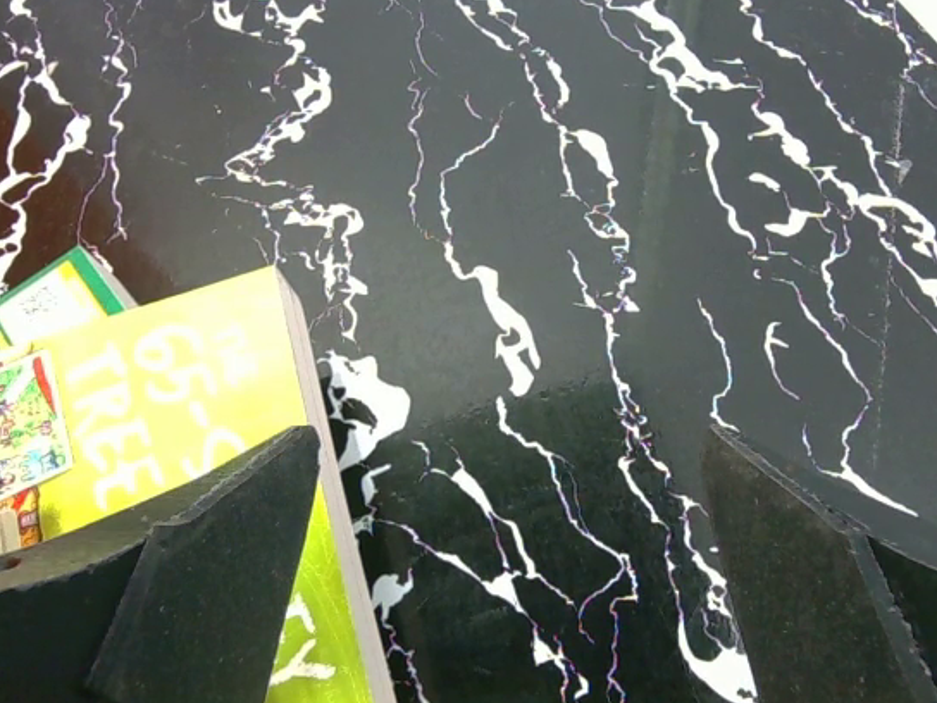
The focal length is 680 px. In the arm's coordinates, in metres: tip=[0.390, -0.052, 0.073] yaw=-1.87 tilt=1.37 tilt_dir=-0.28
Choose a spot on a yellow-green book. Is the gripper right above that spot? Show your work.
Yellow-green book: at (197, 436)
Where the gripper would land: (526, 519)
Offset right in the picture ≈ -0.079 m
Offset up in the picture ≈ 0.010 m
Picture right, in the arm's axes = (cos(yaw), sin(yaw)) = (cos(-1.87), sin(-1.87)) = (-0.295, -0.956)
Picture up, in the arm's axes = (-sin(yaw), cos(yaw)) = (0.956, -0.295)
Move = offset right · picture right + offset up · picture up = -0.079 · (-0.295, -0.956) + 0.010 · (0.956, -0.295) = (0.033, 0.073) m
New position = tip + move = (0.390, -0.052) + (0.033, 0.073) = (0.423, 0.021) m
Distance to move = √(0.033² + 0.073²) = 0.080 m
Lined up (within 0.02 m)? 0.080 ≥ 0.02, so no
